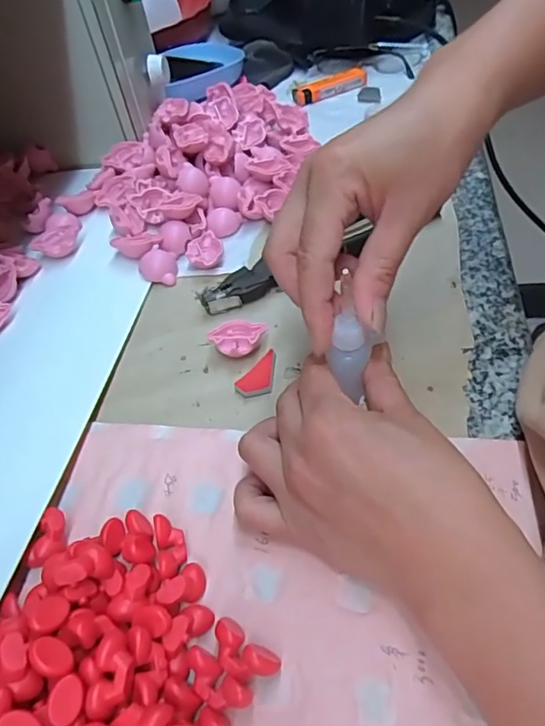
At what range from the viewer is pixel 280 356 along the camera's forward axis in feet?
1.11

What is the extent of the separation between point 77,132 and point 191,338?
49.2 centimetres

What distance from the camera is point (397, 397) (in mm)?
263

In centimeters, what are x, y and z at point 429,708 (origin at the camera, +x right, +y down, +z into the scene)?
(6.2, 13.7, 20.7)

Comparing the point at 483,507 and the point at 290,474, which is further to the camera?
the point at 290,474

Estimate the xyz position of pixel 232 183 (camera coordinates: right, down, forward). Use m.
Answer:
(-0.033, -0.150, 0.444)

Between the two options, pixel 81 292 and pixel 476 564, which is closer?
pixel 476 564

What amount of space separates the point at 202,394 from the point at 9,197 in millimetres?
282

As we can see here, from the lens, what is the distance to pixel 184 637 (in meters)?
0.22

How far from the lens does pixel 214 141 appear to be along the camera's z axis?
46.2 cm

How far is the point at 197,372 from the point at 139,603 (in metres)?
0.15

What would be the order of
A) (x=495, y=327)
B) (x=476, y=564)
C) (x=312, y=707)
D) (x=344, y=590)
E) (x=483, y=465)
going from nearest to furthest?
(x=476, y=564) → (x=312, y=707) → (x=344, y=590) → (x=483, y=465) → (x=495, y=327)

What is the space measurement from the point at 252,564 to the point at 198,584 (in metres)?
0.03

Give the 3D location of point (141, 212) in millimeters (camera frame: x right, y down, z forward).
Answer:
(-108, -124, 434)

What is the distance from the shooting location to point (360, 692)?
0.21 metres

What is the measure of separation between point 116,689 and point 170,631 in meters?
0.03

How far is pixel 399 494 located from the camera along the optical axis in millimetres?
210

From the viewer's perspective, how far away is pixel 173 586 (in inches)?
9.34

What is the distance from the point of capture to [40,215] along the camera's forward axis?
427 mm

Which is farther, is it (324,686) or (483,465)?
(483,465)

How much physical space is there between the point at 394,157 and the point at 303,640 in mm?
217

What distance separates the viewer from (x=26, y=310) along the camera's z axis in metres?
0.38

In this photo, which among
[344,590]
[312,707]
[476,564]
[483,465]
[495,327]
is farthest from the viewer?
[495,327]
